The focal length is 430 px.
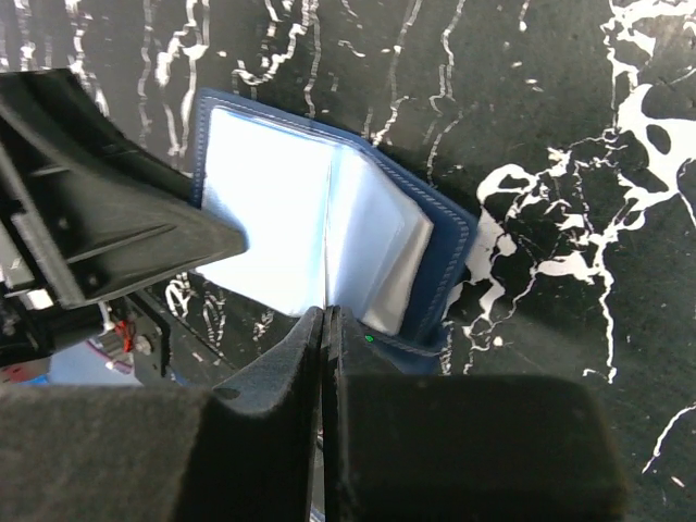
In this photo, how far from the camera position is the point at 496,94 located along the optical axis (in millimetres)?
152

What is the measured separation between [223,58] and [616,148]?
0.191 meters

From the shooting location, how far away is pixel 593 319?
0.157 meters

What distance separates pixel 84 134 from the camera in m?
0.208

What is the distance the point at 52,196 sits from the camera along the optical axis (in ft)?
0.610

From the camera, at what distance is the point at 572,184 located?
0.481 ft

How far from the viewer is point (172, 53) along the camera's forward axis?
0.814 ft

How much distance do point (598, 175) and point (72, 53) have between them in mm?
361

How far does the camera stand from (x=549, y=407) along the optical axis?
0.031 meters

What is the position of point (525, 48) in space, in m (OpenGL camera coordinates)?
(0.059, 0.072, -0.142)

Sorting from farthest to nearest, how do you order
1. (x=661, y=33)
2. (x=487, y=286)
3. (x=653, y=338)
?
1. (x=487, y=286)
2. (x=653, y=338)
3. (x=661, y=33)

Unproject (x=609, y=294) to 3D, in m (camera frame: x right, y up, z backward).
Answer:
(0.093, -0.010, -0.151)

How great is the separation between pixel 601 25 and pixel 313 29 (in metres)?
0.114

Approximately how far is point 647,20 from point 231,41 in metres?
0.181

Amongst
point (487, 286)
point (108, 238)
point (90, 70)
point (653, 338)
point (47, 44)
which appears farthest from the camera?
point (47, 44)

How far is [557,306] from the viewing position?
6.42 inches

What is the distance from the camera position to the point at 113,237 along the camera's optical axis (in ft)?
0.660

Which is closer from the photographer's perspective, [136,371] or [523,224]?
[523,224]

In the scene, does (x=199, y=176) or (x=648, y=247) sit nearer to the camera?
(x=648, y=247)

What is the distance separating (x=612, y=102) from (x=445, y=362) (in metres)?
0.126

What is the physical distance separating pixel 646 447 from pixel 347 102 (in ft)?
0.601

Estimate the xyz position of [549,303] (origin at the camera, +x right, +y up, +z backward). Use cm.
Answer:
(7.8, -1.5, -16.5)

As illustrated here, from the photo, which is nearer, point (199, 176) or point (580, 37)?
point (580, 37)
